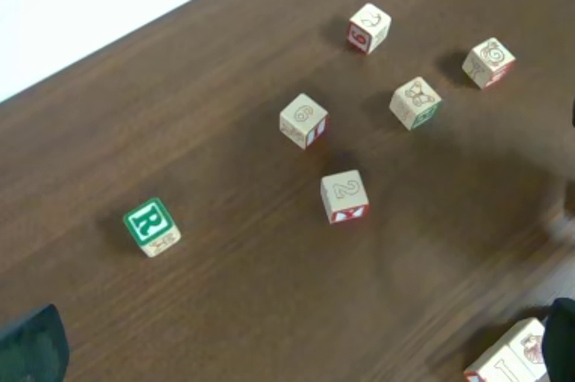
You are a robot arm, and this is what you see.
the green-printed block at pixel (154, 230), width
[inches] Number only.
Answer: 1.2
